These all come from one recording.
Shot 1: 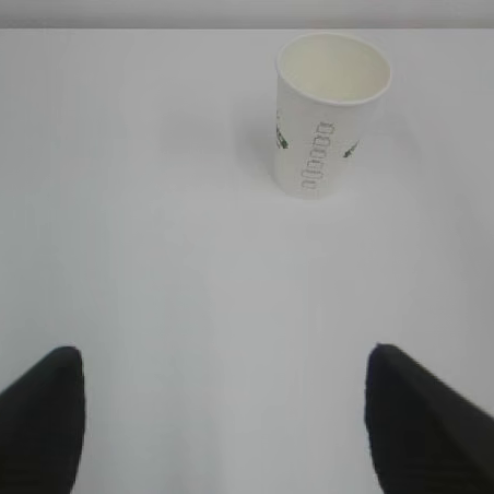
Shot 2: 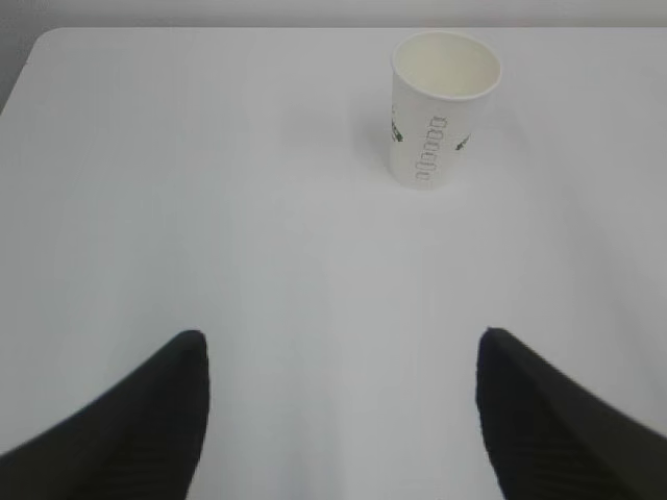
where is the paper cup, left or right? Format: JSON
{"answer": "right"}
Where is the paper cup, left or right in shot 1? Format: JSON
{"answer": "right"}
